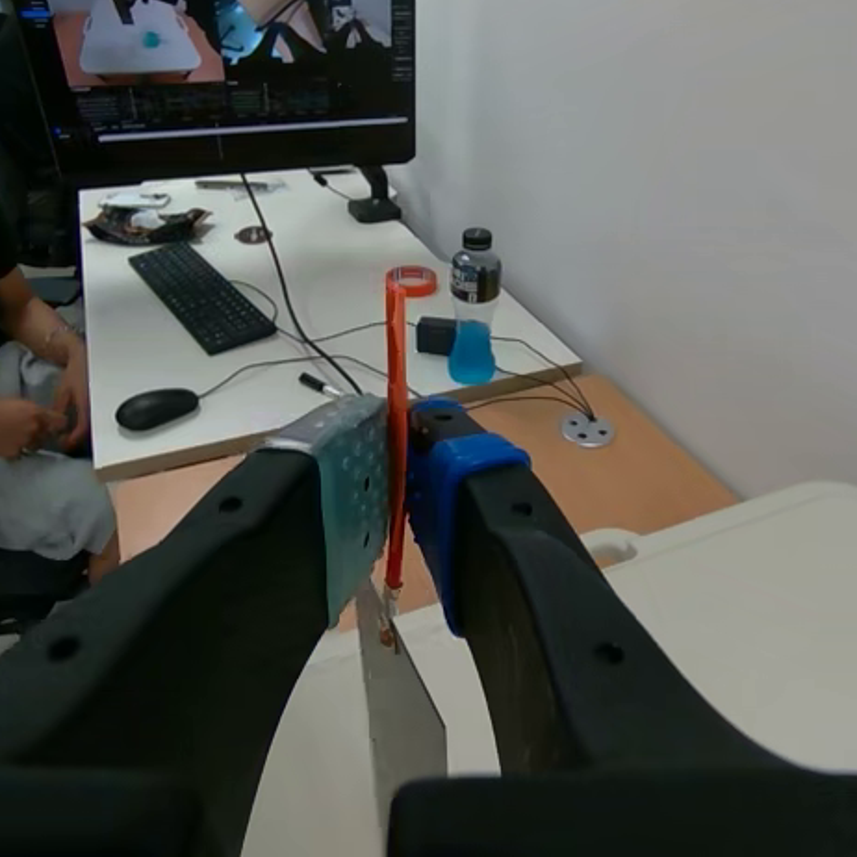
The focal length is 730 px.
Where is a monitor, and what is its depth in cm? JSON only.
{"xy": [171, 69], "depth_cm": 111.5}
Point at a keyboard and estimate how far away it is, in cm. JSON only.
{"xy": [204, 301], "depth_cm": 117.2}
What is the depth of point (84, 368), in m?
1.050
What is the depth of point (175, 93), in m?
1.134
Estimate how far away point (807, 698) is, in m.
0.427
